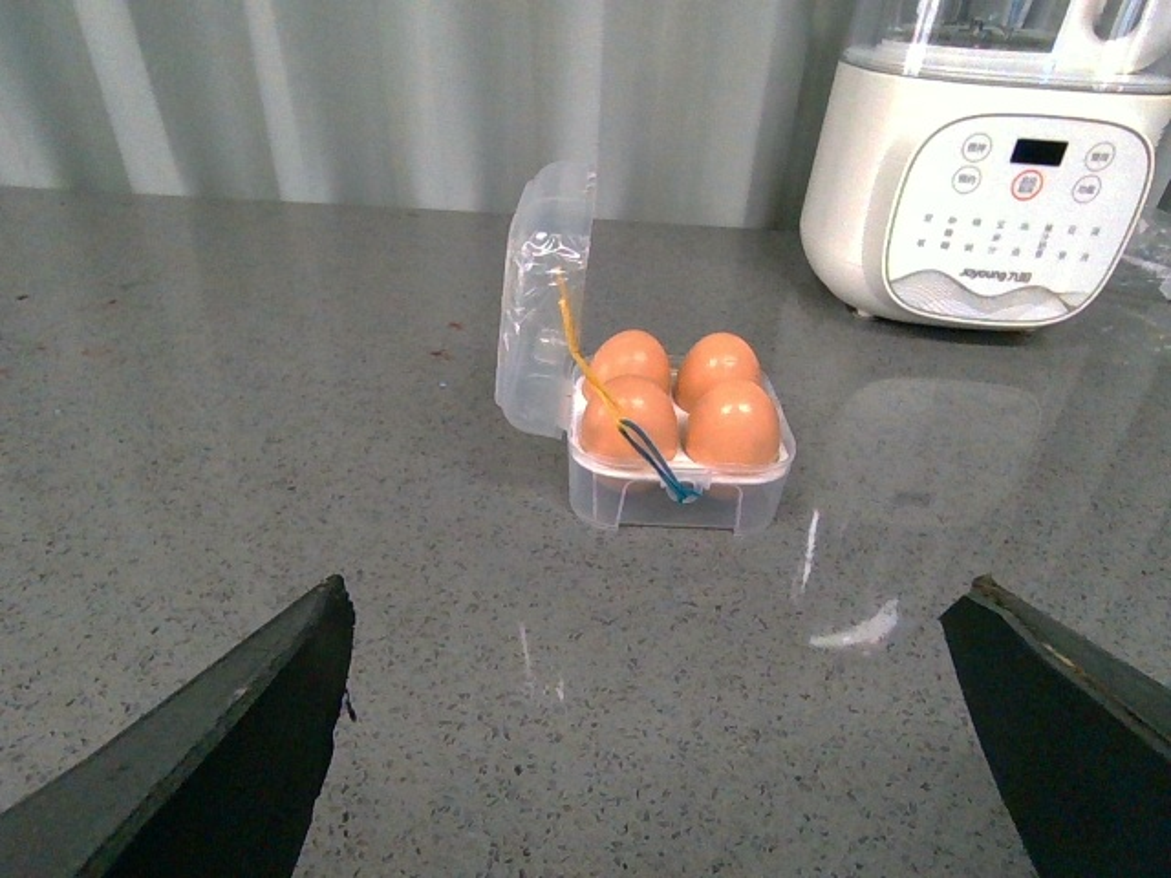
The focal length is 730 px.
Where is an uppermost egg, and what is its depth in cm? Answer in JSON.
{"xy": [721, 355], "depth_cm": 35.1}
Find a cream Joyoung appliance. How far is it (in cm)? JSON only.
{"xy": [994, 128], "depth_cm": 44.2}
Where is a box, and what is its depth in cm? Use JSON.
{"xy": [538, 383], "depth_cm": 30.1}
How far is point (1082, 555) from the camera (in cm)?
33.1
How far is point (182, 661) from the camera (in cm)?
25.7
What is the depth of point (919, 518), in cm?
34.9
